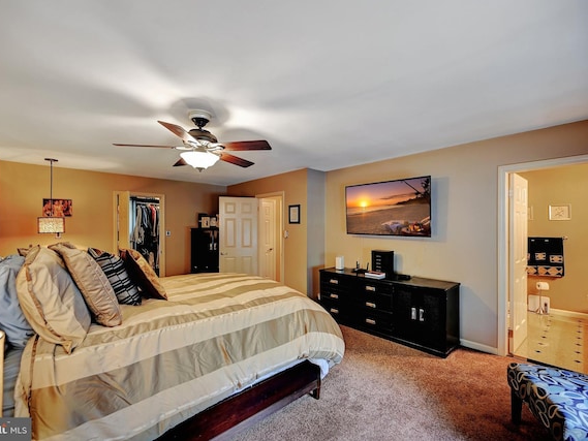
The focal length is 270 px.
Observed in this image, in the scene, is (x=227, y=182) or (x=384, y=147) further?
(x=227, y=182)

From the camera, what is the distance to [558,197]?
4.14 meters

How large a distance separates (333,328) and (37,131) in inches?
137

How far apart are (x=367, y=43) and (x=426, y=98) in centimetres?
88

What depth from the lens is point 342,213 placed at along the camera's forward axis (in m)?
4.51

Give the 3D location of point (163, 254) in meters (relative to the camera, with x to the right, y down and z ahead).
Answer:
(-2.62, 0.68, 5.43)

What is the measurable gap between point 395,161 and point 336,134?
1343mm

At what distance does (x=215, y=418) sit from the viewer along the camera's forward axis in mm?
1623

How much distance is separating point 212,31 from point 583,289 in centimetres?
560

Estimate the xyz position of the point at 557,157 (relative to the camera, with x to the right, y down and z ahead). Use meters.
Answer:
(2.50, -0.60, 2.62)

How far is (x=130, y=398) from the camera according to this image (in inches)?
52.6

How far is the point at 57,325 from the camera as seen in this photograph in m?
1.31

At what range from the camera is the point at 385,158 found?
12.7 feet

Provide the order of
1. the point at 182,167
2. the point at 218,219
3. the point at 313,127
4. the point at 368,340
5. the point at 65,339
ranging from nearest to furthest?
the point at 65,339
the point at 313,127
the point at 368,340
the point at 182,167
the point at 218,219

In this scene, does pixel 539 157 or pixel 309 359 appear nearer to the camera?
pixel 309 359

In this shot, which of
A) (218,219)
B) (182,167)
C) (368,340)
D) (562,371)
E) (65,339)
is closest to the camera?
(65,339)

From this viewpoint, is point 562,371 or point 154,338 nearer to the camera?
point 154,338

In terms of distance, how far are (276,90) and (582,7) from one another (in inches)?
61.9

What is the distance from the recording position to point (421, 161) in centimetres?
356

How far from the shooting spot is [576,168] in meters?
3.98

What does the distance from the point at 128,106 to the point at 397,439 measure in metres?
3.09

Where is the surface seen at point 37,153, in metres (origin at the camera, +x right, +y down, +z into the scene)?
(-3.40, -0.89, 3.56)

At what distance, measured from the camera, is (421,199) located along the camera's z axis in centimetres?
341
